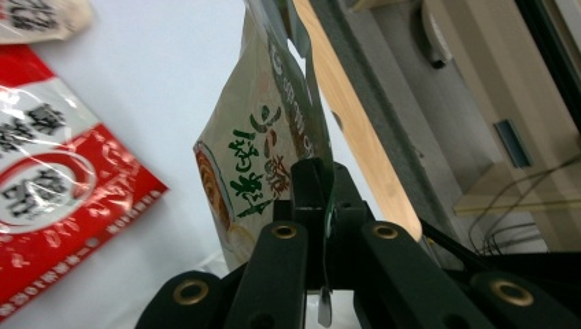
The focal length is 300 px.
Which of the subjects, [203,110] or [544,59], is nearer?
[203,110]

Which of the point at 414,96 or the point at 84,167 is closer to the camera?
the point at 84,167

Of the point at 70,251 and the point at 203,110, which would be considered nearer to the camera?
the point at 70,251

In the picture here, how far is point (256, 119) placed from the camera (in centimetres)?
14.7

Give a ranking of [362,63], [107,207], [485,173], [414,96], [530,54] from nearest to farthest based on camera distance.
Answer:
[107,207] < [530,54] < [362,63] < [414,96] < [485,173]

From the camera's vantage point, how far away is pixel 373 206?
45.9 cm

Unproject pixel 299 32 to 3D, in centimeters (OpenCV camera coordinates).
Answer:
(0.3, -4.1, 9.2)

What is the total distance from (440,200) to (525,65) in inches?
27.01

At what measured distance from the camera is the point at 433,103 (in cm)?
164.3

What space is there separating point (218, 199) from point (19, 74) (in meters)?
0.239

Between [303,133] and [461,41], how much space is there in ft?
4.590

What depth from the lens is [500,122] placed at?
3.977 ft

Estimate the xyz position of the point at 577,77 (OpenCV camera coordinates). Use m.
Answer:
(0.730, -0.220, 0.753)

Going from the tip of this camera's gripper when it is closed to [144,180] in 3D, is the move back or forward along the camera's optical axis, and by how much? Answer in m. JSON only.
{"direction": "forward", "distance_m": 0.186}

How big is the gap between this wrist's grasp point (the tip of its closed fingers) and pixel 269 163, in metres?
0.040

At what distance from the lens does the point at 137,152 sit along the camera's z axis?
0.315 m

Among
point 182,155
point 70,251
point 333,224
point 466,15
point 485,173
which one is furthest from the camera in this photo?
point 485,173

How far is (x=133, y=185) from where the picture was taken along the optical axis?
293mm

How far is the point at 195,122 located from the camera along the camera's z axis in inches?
13.88

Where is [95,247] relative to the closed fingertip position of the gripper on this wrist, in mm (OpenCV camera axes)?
(-181, 67, 149)

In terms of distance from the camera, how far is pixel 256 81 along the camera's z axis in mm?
136

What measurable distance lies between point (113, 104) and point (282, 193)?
264 millimetres

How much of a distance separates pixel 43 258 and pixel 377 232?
0.949ft

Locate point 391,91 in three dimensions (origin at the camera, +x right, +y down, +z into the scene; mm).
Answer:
(511, -368, 1499)

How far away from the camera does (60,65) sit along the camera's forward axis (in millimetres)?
299

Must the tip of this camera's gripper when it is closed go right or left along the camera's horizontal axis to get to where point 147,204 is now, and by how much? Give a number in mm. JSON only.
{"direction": "left", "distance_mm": 148}

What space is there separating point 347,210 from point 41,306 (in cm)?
30.4
